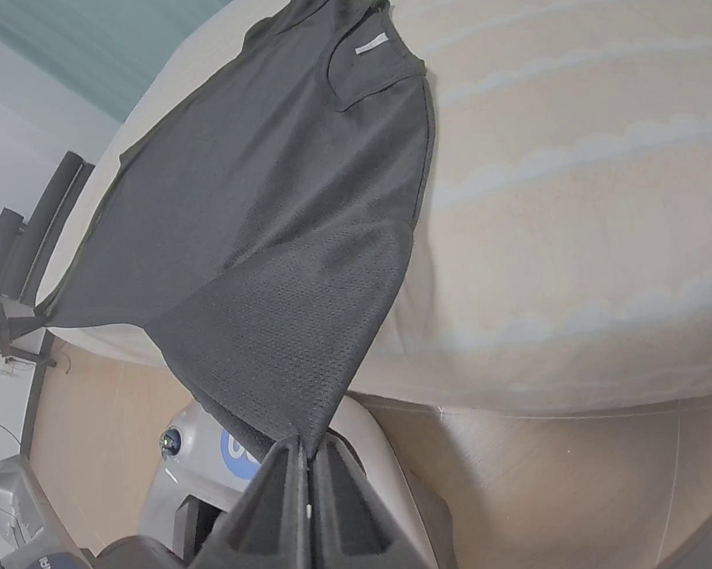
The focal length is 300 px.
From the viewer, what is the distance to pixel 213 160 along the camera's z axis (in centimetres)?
27.6

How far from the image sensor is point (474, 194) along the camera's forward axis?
0.147 meters

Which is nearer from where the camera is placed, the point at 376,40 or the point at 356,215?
the point at 356,215

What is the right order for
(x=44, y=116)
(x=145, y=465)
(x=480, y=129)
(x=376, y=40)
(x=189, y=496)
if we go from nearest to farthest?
(x=480, y=129)
(x=376, y=40)
(x=189, y=496)
(x=145, y=465)
(x=44, y=116)

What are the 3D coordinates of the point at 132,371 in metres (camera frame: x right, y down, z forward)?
(-0.861, 0.353, 0.947)

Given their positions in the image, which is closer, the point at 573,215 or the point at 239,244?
the point at 573,215

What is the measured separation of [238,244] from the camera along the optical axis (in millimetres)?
197

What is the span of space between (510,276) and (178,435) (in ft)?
1.526

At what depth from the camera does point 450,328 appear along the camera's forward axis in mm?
143

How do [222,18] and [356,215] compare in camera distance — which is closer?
[356,215]

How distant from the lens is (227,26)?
62.8 centimetres

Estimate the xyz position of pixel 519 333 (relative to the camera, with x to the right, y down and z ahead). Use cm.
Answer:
(7.5, 2.2, 13.1)

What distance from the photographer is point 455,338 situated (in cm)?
14.3

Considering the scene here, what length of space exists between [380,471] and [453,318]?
0.228 m

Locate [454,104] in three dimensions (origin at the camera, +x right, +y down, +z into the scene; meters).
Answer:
(0.066, -0.112, 0.173)

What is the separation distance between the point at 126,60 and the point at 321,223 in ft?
8.033

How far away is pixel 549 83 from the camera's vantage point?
14.7 cm

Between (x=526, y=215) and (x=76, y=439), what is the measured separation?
6.195 feet

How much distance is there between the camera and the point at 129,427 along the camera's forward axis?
0.847 m

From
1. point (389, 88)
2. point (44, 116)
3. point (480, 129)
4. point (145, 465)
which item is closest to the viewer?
point (480, 129)

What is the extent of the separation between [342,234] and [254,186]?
10.3cm

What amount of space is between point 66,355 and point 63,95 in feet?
6.646

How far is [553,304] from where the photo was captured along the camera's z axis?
0.123 m
